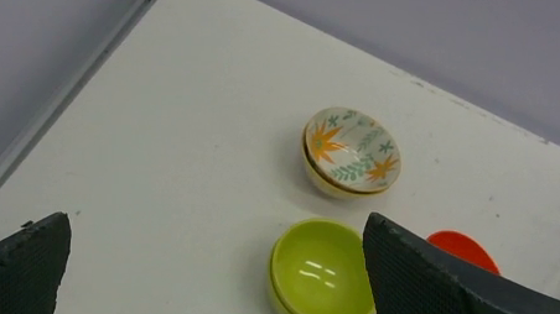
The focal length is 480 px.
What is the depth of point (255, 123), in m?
0.634
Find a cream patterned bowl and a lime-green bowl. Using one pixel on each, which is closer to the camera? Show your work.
Cream patterned bowl: at (352, 151), depth: about 61.8 cm
Lime-green bowl: at (320, 276), depth: about 50.7 cm
Comparison: 50.7 < 61.8
Closer to the camera: lime-green bowl
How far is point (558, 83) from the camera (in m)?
0.737
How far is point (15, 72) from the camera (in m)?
0.512
